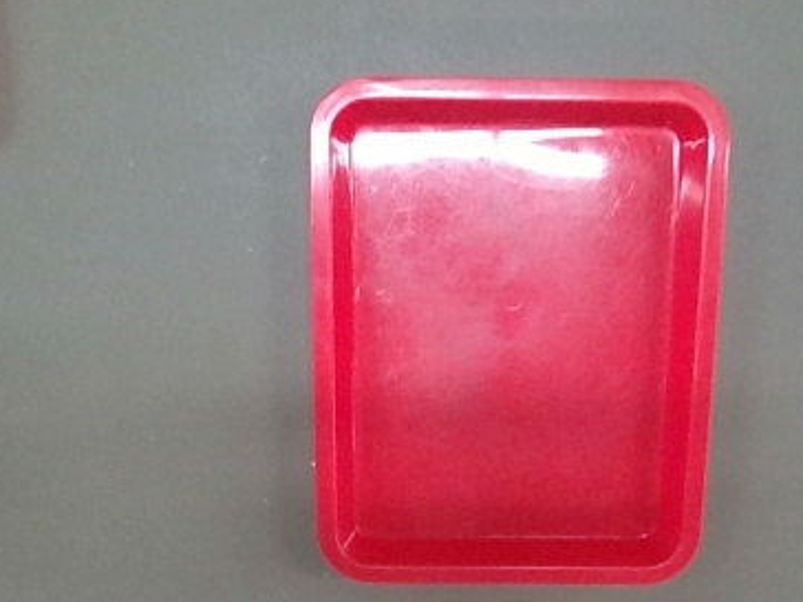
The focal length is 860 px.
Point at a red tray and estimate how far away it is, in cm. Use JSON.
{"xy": [512, 334], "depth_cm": 58.5}
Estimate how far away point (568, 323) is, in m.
0.583
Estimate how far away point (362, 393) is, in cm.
59.4
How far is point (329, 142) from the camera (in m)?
0.534
